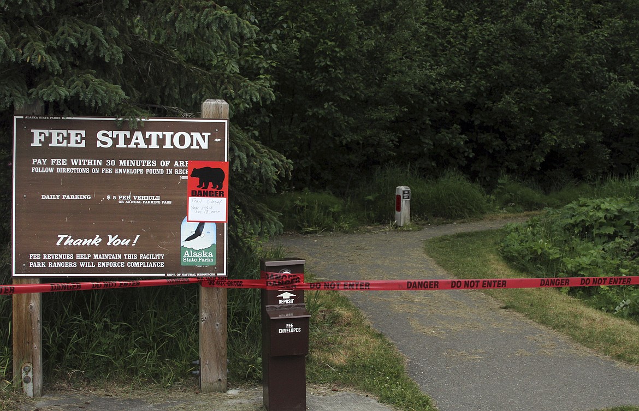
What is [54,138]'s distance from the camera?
16.8 ft

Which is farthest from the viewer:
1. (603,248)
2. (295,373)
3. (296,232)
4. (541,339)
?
(296,232)

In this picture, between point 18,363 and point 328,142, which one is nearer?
point 18,363

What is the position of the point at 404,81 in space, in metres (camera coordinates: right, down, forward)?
(1.78, -2.59, 14.80)

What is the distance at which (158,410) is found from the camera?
16.3ft

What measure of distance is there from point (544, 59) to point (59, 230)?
14.2 metres

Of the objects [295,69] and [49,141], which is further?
[295,69]

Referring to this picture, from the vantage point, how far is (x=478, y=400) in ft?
17.2

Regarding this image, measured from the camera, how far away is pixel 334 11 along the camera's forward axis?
13.5 meters

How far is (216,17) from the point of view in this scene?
5.30 meters

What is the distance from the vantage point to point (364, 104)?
1509cm

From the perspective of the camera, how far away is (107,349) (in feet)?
18.1

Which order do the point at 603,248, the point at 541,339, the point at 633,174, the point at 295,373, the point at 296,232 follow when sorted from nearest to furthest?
the point at 295,373
the point at 541,339
the point at 603,248
the point at 296,232
the point at 633,174

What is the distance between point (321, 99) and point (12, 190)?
9530mm

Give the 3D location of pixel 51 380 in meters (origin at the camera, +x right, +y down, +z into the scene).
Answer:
(-2.05, 1.34, 5.43)

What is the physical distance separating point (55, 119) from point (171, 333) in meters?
1.91

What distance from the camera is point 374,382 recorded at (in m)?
5.48

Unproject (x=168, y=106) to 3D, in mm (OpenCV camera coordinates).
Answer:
(-1242, -813, 5836)

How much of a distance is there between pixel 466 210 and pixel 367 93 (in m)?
3.22

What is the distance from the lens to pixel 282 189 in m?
15.0

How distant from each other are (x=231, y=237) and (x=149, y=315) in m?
1.08

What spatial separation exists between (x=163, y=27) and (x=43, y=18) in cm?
88
